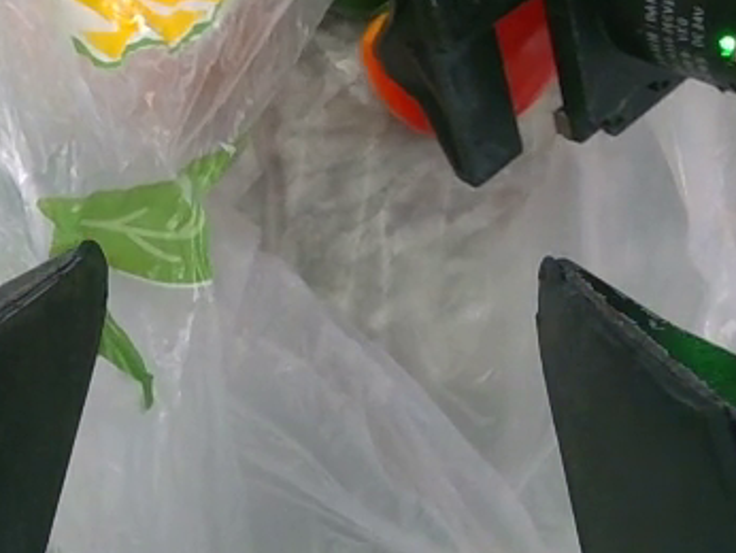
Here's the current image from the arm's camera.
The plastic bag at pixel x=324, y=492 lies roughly 20 centimetres from the fingertips.
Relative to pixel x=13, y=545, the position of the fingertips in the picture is higher.
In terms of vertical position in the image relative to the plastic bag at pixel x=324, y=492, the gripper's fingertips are further up.
